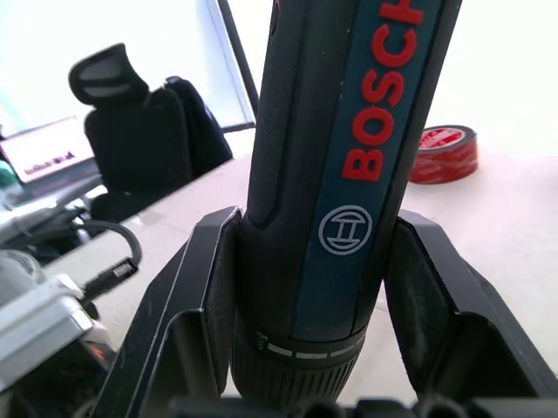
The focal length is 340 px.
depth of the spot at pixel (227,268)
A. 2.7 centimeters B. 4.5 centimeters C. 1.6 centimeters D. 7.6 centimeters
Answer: D.
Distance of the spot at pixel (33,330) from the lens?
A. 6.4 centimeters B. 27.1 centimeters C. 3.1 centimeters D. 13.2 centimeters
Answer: D.
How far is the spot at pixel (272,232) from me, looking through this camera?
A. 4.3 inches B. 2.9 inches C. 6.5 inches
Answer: B.
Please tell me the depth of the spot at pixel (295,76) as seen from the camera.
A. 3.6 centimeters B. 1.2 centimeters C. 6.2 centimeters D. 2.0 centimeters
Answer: C.
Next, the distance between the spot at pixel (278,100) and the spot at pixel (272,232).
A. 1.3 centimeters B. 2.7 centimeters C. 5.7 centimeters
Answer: B.
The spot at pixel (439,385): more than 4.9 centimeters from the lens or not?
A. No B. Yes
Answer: B.
